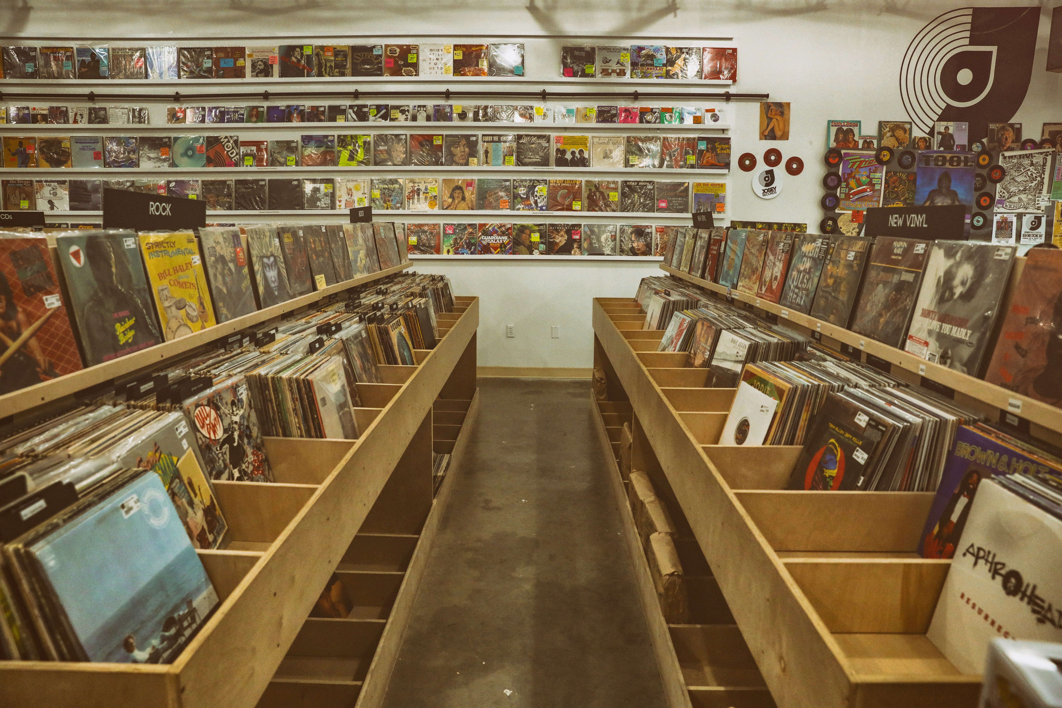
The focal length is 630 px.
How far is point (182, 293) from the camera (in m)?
1.889
